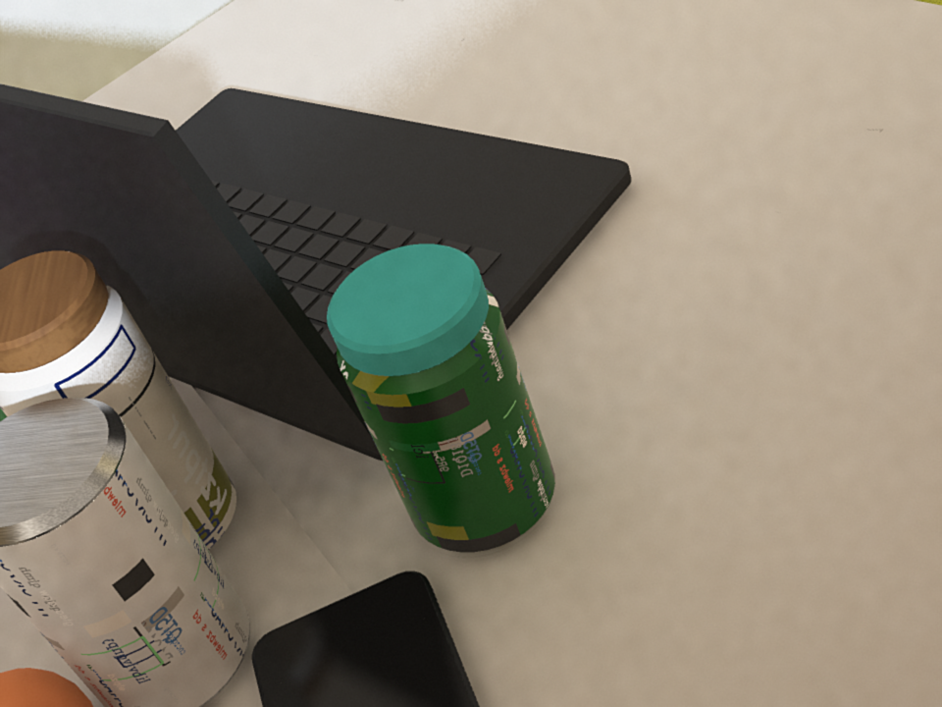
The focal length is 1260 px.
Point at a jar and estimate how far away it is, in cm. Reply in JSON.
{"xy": [443, 396], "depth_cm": 44.5}
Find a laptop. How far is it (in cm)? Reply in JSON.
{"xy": [298, 215], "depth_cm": 69.5}
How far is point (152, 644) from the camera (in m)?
0.46
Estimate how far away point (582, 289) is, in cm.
61.0
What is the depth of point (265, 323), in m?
0.49
